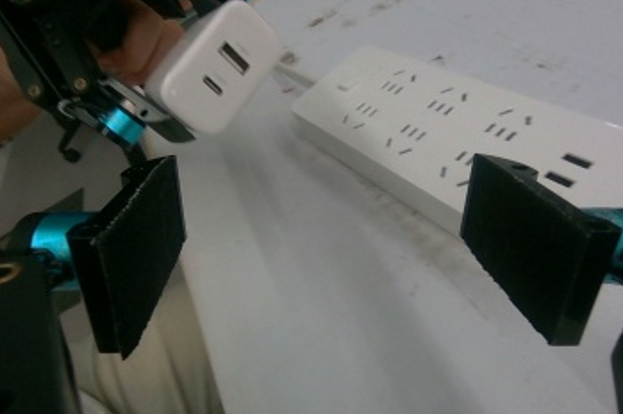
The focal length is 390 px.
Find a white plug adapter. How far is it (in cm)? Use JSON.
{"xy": [207, 77], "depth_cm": 13.9}
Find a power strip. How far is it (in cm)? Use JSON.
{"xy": [404, 116], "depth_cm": 25.2}
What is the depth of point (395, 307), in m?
0.211
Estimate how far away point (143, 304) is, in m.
0.087
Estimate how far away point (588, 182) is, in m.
0.182
